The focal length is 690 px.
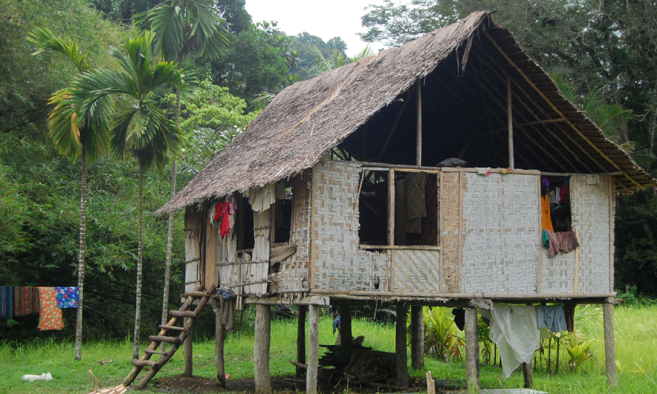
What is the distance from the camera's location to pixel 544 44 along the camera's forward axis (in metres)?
22.4

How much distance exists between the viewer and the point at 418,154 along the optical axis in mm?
9511

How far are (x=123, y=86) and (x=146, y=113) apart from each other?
0.69 m

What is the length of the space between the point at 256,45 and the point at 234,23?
242 cm

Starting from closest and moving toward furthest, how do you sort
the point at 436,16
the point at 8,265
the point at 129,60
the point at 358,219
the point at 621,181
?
the point at 358,219 → the point at 621,181 → the point at 129,60 → the point at 8,265 → the point at 436,16

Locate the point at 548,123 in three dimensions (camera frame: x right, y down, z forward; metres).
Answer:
(3.32, -1.12, 10.37)

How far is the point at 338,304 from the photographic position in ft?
35.0

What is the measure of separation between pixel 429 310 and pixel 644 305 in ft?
30.2

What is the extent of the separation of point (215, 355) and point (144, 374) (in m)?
1.34

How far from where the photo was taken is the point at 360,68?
12242 mm

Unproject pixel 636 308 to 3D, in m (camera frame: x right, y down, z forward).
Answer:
(8.48, 3.06, 18.91)

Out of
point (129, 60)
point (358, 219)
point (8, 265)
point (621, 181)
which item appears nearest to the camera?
point (358, 219)

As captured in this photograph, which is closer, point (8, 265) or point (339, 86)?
point (339, 86)

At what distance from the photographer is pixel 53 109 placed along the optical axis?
13143 mm

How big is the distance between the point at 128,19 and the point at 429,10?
37.0ft

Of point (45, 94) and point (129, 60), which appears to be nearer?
point (129, 60)

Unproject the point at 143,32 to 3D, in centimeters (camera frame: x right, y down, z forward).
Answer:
(-362, -323, 1356)

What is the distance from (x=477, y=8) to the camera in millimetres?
23510

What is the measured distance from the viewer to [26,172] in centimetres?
1581

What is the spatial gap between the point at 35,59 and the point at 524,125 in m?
11.2

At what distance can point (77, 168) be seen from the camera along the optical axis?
17251 mm

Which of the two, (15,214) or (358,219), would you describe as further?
(15,214)

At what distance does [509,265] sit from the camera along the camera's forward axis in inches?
384
